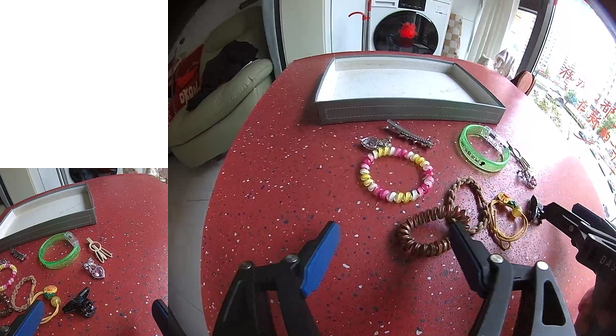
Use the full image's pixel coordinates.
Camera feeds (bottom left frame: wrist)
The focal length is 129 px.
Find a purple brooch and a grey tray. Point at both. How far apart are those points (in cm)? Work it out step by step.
Purple brooch: at (96, 270), depth ≈ 17.5 cm
Grey tray: at (42, 228), depth ≈ 23.9 cm
Gap across the image ≈ 13.7 cm
Depth gap = 23.9 - 17.5 = 6.4 cm
Distance = sqrt(gap across the image^2 + depth gap^2) = sqrt(13.7^2 + 6.4^2) = 15.1 cm
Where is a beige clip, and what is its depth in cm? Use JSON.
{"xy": [99, 249], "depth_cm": 20.2}
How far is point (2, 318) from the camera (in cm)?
15.2
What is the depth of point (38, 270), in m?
0.202
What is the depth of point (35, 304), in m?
0.098
